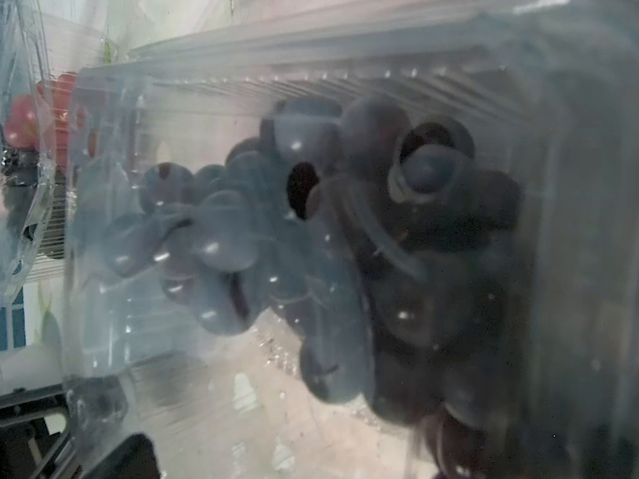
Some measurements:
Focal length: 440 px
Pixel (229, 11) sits 20.8 cm from the camera.
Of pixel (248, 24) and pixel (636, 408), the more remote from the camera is pixel (248, 24).
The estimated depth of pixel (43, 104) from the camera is 26.2 cm.
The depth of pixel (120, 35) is 30.9 cm.
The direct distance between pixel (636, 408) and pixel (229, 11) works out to 21.3 cm.
